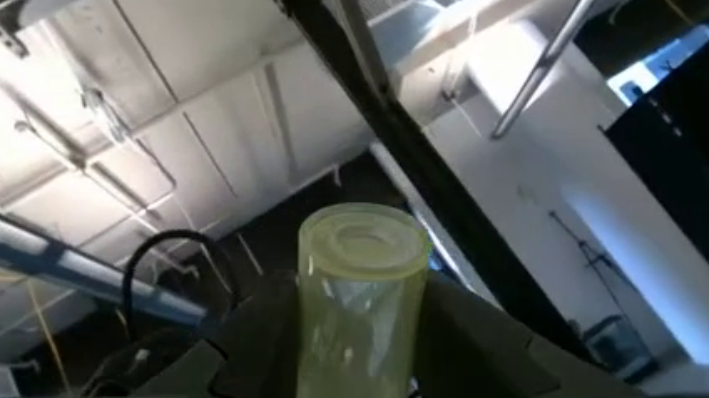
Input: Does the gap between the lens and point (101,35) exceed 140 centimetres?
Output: Yes.
